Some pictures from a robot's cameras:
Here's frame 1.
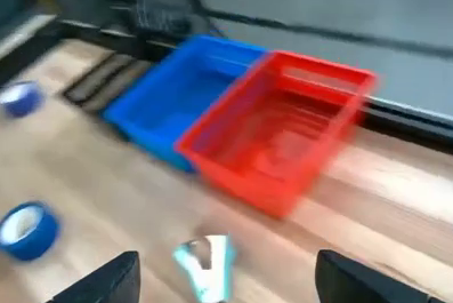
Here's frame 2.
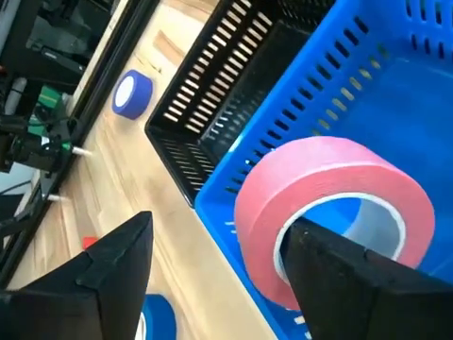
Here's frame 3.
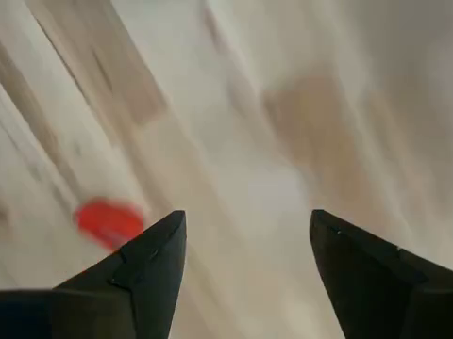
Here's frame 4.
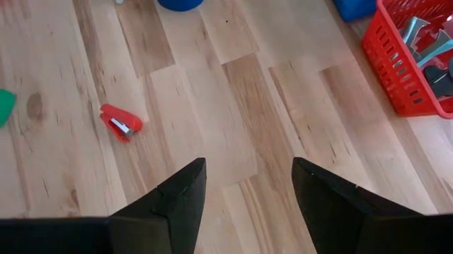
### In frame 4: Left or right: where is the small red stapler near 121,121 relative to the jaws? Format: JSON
{"value": "left"}

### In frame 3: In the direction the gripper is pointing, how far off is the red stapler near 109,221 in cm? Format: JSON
{"value_cm": 6.1}

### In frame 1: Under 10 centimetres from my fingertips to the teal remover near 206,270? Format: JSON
{"value": false}

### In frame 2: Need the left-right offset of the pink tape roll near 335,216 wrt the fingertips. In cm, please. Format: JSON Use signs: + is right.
{"right_cm": 7.4}

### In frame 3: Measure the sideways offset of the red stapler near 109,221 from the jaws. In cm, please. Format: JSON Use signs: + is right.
{"right_cm": -7.7}

